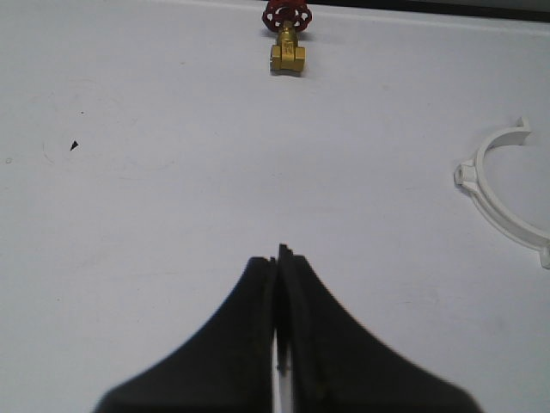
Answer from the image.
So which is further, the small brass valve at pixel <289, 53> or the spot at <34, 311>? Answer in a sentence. Comparing the small brass valve at pixel <289, 53> with the spot at <34, 311>, the object at greater depth is the small brass valve at pixel <289, 53>.
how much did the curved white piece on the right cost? i can't tell its price from a photo.
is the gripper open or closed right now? it looks closed
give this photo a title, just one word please tabletop
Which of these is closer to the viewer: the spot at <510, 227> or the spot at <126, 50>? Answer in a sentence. Between the spot at <126, 50> and the spot at <510, 227>, the nearer to the camera turns out to be the spot at <510, 227>.
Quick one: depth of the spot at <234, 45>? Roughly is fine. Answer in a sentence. From where the picture was taken, the spot at <234, 45> is about 46 cm away.
